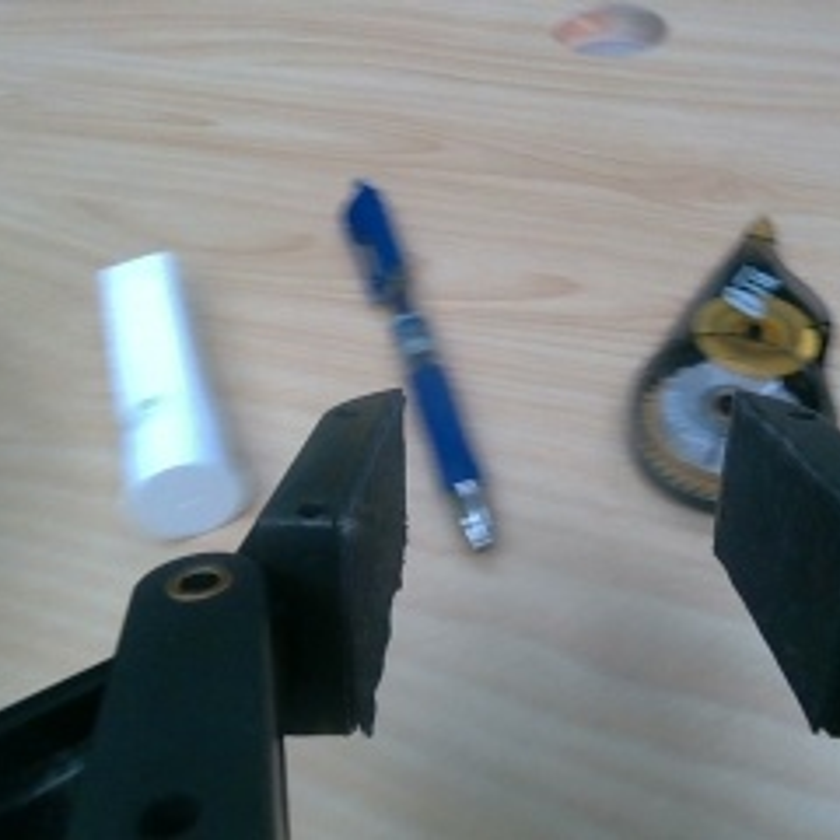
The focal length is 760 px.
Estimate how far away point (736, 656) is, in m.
0.159
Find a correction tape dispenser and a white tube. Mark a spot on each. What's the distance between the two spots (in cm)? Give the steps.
Correction tape dispenser: pixel (733, 358), depth ≈ 18.9 cm
White tube: pixel (166, 397), depth ≈ 18.5 cm
Difference in the image plane ≈ 14.0 cm
Depth difference = 18.9 - 18.5 = 0.4 cm
Total distance = sqrt(difference in the image plane^2 + depth difference^2) = sqrt(14.0^2 + 0.4^2) = 14.0 cm
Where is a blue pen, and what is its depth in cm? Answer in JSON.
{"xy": [421, 358], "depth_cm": 20.4}
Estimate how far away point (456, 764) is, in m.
0.150
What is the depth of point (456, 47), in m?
0.329
